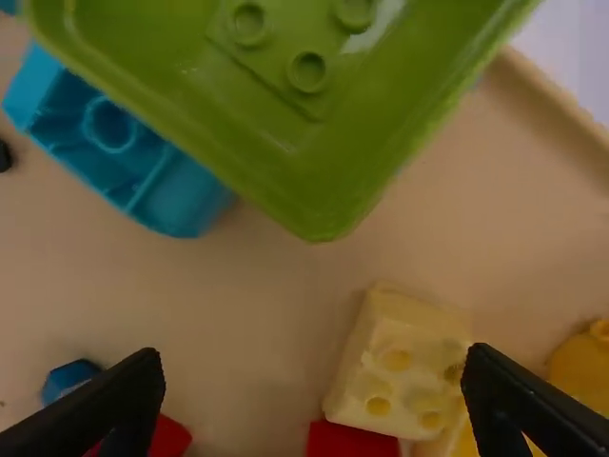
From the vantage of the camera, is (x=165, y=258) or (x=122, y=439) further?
(x=165, y=258)

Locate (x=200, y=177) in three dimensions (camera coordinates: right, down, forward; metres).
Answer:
(-0.028, -0.014, 0.093)

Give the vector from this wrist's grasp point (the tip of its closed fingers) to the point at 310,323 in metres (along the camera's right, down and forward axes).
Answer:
(-0.001, -0.003, 0.034)

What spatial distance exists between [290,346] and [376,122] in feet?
0.281

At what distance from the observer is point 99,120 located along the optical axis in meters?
0.092

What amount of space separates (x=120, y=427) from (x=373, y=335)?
66mm

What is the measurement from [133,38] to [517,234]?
0.112 m

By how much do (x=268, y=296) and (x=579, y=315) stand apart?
0.102 metres

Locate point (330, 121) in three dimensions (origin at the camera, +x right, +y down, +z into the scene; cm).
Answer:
(0.4, -2.5, 8.5)

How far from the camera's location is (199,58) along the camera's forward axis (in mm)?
84

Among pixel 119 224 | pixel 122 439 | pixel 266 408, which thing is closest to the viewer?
pixel 122 439

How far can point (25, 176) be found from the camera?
0.120 m

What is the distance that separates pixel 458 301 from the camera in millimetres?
121

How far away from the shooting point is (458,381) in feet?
0.358

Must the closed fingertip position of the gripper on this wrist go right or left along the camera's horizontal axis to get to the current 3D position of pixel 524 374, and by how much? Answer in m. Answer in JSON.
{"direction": "right", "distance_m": 0.042}

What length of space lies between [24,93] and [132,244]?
5.2 cm

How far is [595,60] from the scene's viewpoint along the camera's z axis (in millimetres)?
97

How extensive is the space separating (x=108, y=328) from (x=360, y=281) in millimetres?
95

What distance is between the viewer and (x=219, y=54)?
8.4cm

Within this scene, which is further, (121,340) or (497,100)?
(121,340)

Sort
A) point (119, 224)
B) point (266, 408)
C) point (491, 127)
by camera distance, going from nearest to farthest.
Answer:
point (491, 127), point (119, 224), point (266, 408)

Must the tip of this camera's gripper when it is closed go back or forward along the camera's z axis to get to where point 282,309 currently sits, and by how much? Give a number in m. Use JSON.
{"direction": "forward", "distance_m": 0.034}

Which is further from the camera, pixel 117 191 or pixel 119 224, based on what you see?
pixel 119 224

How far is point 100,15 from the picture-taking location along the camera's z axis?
70 millimetres

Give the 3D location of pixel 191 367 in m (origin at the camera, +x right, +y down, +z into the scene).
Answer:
(-0.046, 0.051, 0.140)

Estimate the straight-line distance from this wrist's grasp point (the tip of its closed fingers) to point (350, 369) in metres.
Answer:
0.025

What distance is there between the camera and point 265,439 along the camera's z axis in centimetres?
14.9
